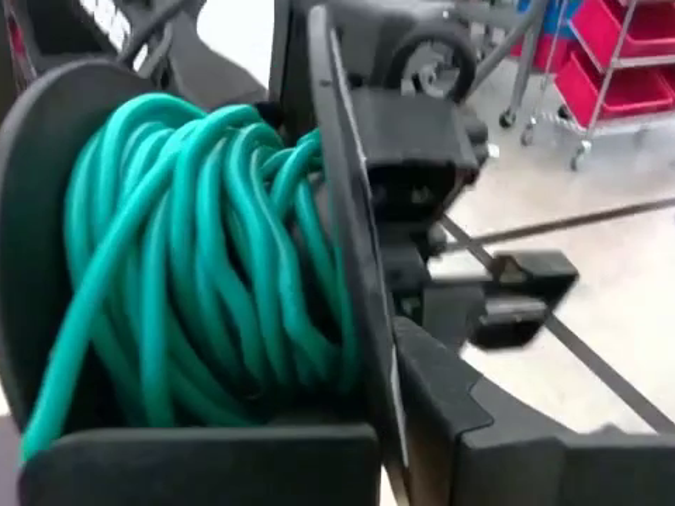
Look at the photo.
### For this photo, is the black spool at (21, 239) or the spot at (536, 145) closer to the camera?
That's the black spool at (21, 239).

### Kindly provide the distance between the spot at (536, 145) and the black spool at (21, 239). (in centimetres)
Roughly 326.6 cm.

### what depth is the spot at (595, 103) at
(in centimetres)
Somewhere near 251.3 cm.

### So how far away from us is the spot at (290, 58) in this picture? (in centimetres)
About 21.2 cm.

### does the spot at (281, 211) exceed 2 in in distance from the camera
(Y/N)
Y.

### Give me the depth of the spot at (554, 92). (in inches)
Roughly 115.6 in from the viewpoint.

